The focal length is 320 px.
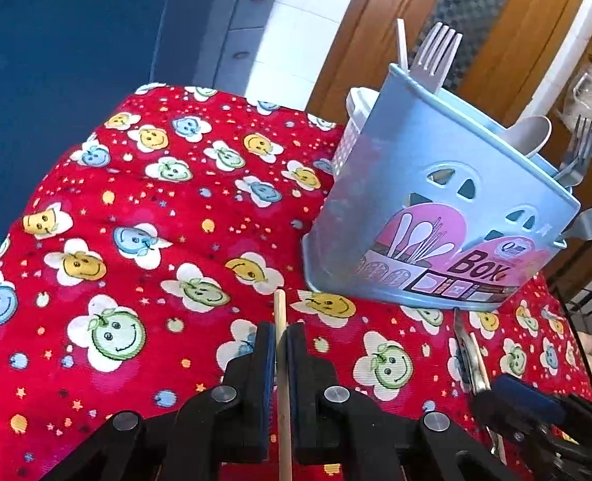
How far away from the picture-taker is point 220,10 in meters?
0.714

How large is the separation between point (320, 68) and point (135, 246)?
4.285ft

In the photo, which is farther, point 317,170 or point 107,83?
point 107,83

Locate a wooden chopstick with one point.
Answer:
[284, 411]

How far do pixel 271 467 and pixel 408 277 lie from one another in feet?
0.440

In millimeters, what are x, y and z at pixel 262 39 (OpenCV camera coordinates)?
(-135, -875, 1184)

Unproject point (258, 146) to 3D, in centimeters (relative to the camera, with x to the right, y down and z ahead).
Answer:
(-3.6, -9.3, 30.4)

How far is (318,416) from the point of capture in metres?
0.075

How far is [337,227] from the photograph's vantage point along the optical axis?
0.185 m

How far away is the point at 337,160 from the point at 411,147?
177mm

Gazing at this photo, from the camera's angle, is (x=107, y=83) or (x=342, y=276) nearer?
(x=342, y=276)

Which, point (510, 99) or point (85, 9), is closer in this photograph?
point (85, 9)

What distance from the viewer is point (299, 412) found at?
7.5 cm

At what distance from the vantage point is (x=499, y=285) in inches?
8.16

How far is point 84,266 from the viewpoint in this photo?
0.496 ft

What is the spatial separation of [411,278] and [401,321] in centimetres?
2.8

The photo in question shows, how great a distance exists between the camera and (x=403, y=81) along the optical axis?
13.2 cm

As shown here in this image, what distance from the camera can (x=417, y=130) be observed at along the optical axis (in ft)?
0.418

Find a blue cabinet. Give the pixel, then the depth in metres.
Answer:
(58,50), 0.308 metres
